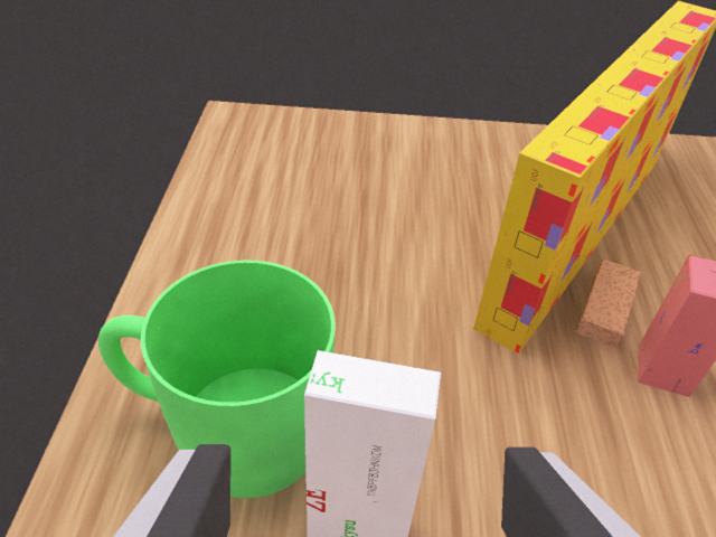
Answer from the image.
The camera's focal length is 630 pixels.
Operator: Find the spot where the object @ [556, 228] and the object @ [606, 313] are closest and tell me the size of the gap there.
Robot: 0.010m
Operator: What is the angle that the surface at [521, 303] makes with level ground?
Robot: 90°
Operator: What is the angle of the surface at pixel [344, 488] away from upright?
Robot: 0°
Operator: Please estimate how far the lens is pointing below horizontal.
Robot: 44°
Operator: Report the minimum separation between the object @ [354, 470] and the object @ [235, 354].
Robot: 0.010m
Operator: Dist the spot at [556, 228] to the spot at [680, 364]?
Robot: 0.112m
